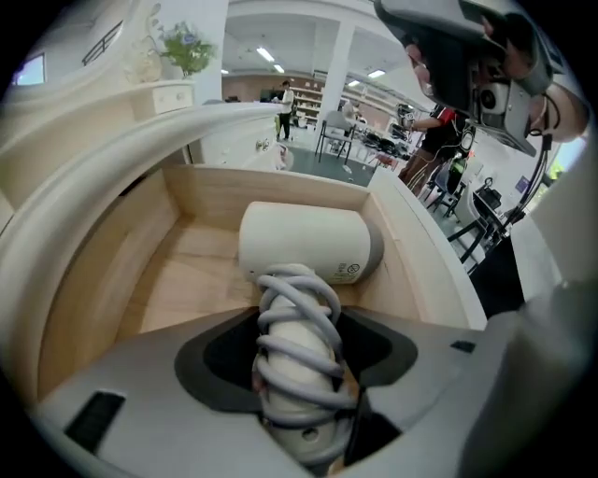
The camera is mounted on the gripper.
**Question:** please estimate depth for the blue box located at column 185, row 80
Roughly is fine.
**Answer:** not in the image

**Question:** what is distance of the surface at column 308, row 240 to the camera
Roughly is fine.
**Answer:** roughly 96mm

**Question:** Can the camera see the hair dryer right now?
**Answer:** yes

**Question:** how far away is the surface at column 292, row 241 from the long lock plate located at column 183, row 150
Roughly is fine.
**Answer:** not in the image

